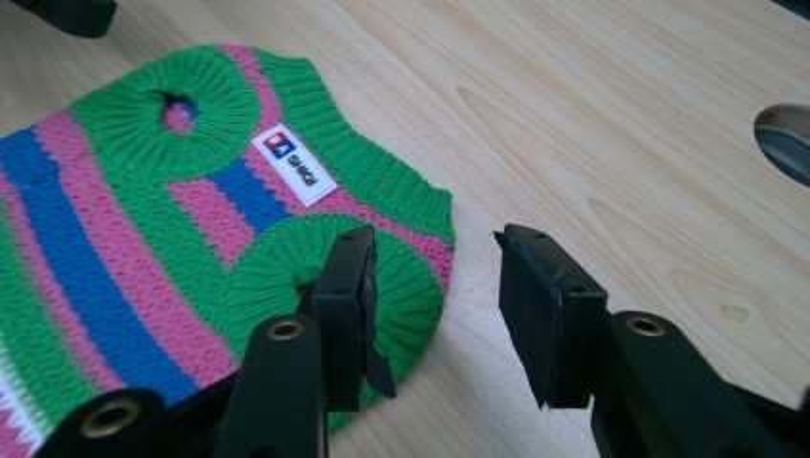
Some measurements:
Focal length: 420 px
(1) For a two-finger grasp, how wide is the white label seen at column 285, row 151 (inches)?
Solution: 0.6 in
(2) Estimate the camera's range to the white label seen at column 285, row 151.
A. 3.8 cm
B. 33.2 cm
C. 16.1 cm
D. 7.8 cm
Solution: C.
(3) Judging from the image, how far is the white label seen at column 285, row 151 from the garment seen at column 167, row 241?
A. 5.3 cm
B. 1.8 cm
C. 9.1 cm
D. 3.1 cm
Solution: A.
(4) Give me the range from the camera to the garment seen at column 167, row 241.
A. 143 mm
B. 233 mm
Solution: A.
